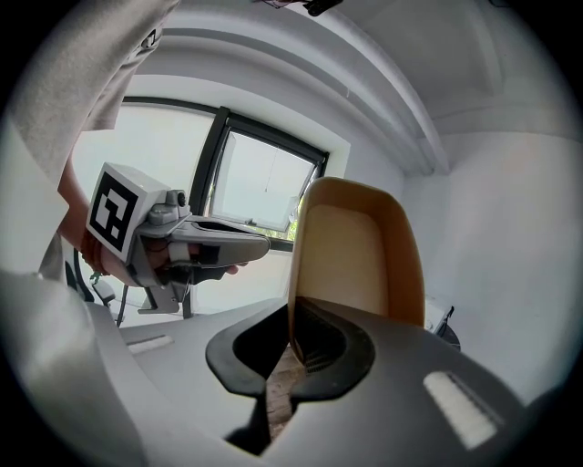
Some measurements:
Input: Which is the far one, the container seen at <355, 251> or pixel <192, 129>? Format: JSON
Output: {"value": "pixel <192, 129>"}
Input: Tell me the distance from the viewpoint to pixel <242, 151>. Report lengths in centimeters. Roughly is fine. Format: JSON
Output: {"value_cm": 98}
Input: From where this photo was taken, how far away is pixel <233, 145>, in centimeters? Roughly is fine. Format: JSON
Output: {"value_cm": 94}
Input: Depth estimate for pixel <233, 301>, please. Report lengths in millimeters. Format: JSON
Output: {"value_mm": 1188}
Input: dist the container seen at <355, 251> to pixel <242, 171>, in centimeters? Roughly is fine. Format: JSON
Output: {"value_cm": 116}
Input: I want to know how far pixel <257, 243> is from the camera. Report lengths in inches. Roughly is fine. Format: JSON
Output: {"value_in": 5}
